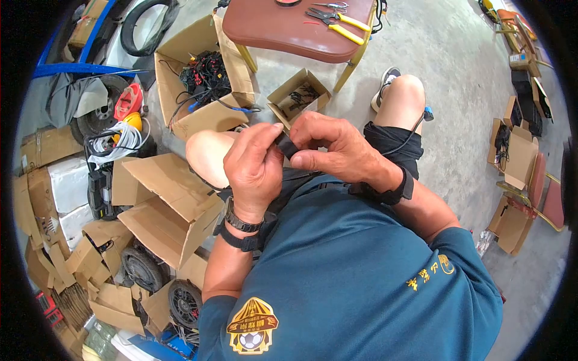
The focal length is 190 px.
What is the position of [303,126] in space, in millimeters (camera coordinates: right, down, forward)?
(12, -72, 225)

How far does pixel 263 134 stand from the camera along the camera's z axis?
0.685 feet

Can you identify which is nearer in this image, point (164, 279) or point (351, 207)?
point (351, 207)

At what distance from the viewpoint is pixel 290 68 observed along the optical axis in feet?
2.45

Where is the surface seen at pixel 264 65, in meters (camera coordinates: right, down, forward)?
(-0.138, -0.567, 0.747)

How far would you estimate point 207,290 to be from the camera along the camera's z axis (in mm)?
285

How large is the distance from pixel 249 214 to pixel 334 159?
0.473 feet

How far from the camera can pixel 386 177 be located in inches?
9.30

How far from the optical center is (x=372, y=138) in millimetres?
430

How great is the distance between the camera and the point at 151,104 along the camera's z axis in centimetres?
83.9

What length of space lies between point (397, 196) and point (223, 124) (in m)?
0.62

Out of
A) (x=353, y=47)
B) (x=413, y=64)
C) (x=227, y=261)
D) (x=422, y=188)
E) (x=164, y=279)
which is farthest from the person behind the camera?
(x=164, y=279)

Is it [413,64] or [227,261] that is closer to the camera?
[227,261]

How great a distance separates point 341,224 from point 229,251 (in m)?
0.19

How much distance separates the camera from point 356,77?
74.3cm

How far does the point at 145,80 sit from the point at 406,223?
142.7 cm

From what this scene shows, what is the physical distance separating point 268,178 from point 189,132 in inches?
22.41

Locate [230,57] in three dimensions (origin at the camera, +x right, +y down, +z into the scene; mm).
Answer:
(-222, -445, 514)

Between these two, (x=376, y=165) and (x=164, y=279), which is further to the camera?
(x=164, y=279)

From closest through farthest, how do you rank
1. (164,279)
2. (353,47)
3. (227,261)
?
(227,261), (353,47), (164,279)

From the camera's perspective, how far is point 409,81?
1.109ft

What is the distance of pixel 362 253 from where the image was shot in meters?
0.19

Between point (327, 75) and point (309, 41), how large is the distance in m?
0.45
